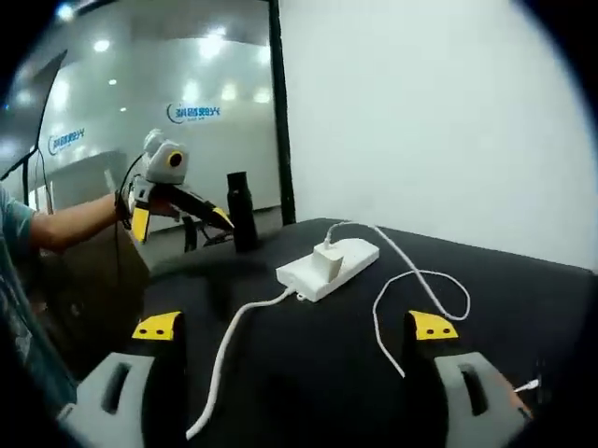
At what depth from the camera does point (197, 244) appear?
0.775m

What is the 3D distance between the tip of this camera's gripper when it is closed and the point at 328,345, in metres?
0.116

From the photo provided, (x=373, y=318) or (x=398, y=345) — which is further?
(x=373, y=318)

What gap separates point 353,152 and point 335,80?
31.2 centimetres

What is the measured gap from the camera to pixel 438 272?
0.309 metres

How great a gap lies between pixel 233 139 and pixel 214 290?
69.5 cm

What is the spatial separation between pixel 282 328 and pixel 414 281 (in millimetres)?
241

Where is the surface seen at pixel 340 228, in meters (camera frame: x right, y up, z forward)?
(0.147, -0.016, 0.670)

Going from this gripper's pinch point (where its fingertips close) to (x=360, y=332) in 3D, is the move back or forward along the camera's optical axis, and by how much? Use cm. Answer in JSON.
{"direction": "forward", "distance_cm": 8.4}

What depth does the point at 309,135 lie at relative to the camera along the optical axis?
79.6 centimetres

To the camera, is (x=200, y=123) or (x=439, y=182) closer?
(x=439, y=182)

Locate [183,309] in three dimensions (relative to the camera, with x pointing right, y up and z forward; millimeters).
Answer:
(-193, -145, 269)

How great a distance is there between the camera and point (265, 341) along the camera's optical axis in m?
0.212

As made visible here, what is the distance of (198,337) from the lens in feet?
0.689

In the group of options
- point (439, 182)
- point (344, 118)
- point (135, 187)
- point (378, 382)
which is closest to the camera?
point (378, 382)

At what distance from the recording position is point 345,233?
23.84 inches

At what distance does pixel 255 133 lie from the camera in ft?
2.788

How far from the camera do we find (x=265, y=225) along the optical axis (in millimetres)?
975

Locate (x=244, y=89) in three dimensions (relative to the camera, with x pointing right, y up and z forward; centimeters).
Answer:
(-25.8, 64.8, 76.1)

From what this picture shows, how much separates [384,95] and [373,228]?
450mm

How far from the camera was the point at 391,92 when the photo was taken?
0.468 meters

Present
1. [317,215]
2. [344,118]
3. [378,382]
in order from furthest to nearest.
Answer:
[317,215] > [344,118] > [378,382]

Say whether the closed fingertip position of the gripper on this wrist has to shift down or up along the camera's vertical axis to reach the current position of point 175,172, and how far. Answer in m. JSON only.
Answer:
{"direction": "up", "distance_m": 0.136}

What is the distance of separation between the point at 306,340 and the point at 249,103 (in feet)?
3.136

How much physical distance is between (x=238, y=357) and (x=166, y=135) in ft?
2.673

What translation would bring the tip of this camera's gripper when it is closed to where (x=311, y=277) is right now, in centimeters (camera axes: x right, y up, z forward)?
(1.1, -3.2, 18.0)
